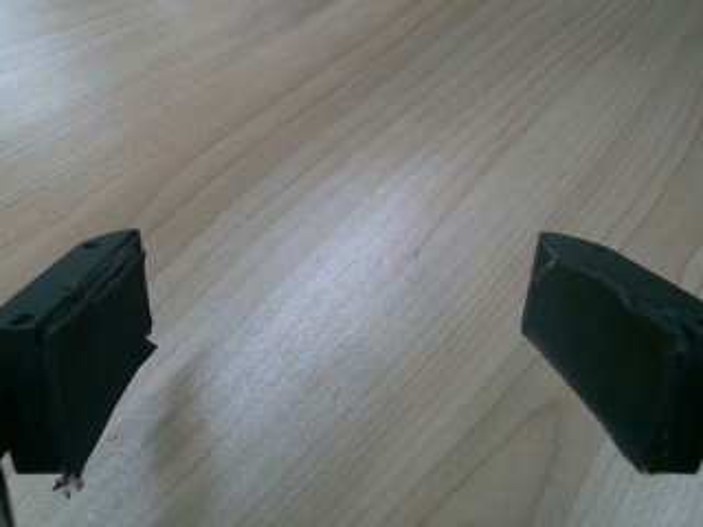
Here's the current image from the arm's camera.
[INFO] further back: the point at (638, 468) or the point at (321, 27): the point at (321, 27)
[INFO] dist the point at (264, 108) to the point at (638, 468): 6 in
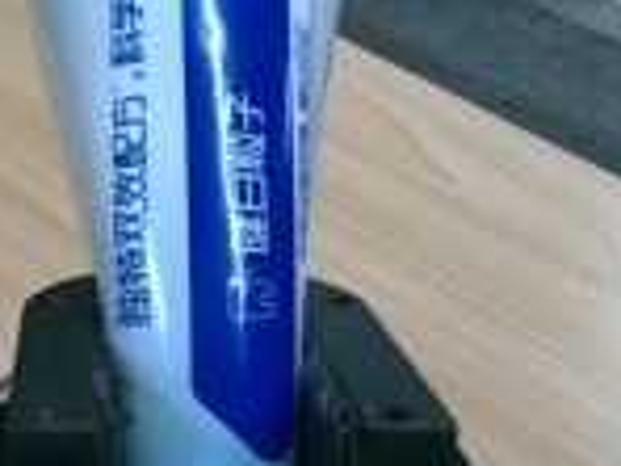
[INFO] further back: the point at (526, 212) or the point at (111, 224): the point at (526, 212)
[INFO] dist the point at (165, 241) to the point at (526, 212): 12 in
